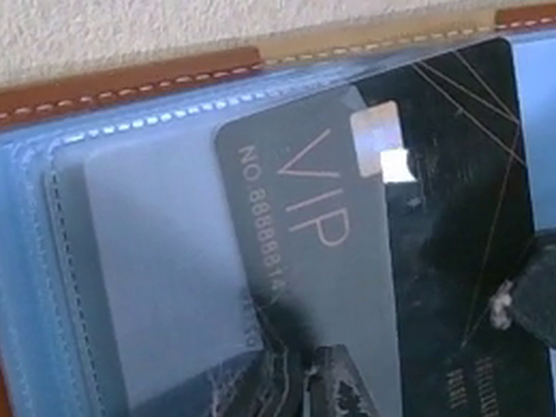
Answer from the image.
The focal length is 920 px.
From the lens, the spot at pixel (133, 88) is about 13.9 centimeters away.
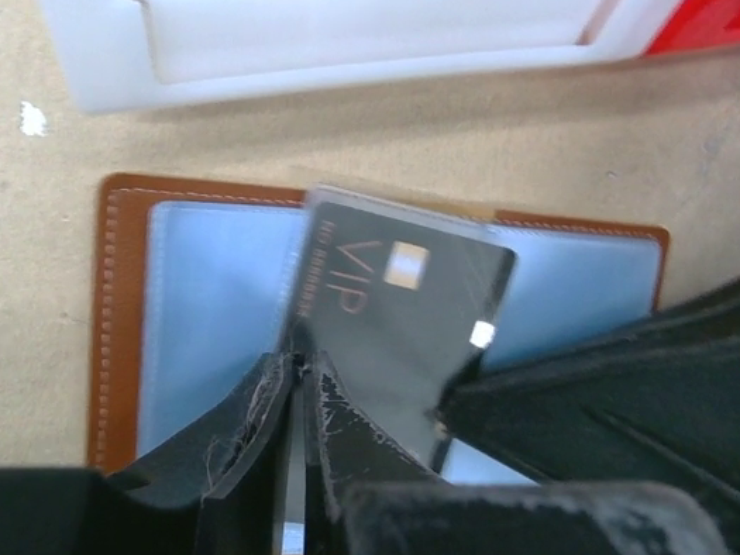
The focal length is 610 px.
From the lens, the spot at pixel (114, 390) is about 14.6 centimeters away.
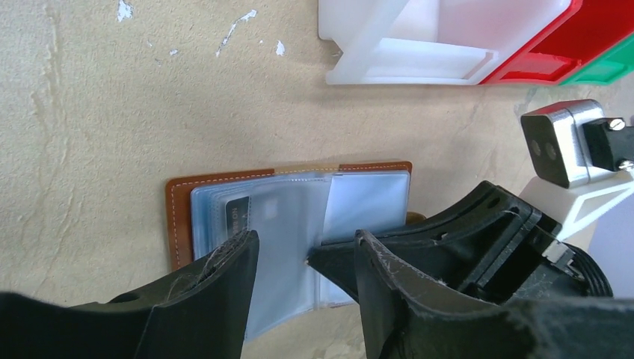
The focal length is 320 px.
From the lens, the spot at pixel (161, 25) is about 13.8 centimeters away.
